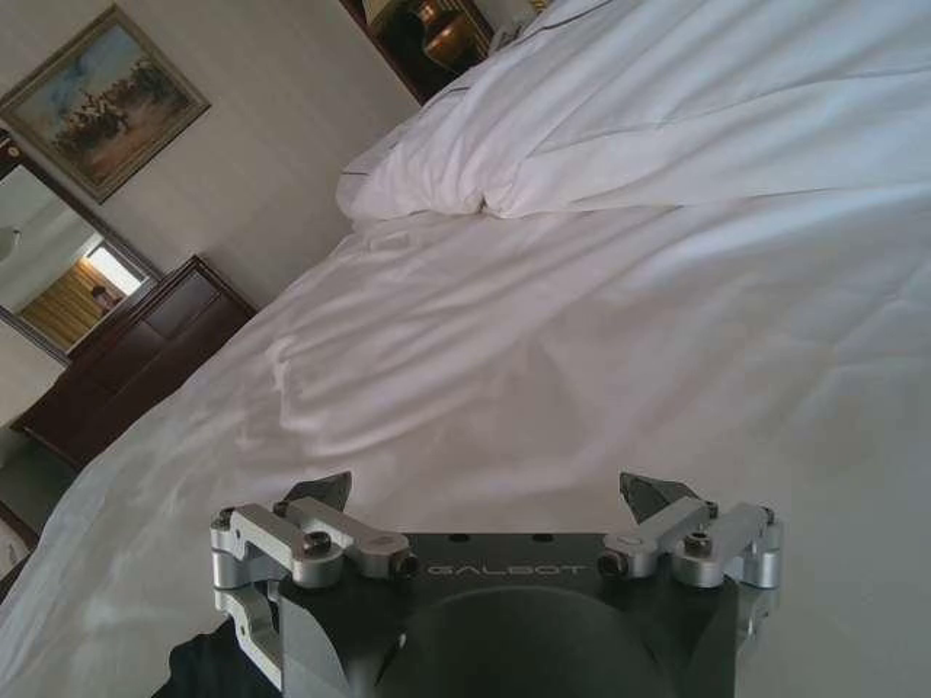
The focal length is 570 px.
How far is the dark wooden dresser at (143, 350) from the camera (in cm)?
271.8
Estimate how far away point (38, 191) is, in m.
2.88
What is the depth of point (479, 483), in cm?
31.5
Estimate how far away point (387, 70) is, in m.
3.40
